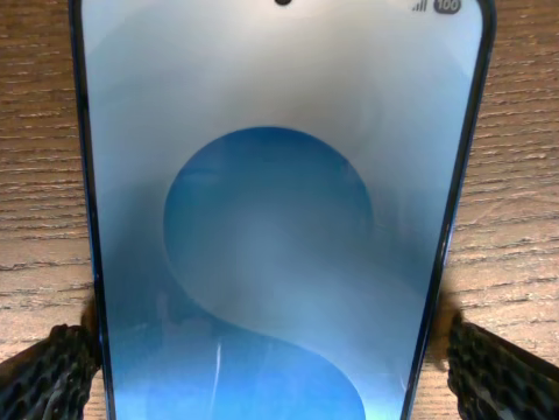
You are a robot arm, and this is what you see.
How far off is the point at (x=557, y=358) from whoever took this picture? 99 mm
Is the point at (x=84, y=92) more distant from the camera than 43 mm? Yes
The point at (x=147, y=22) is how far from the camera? 71 mm
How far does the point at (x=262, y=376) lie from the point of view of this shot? 94 mm
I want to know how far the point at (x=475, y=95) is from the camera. 77 mm
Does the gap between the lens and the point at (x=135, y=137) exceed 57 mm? Yes
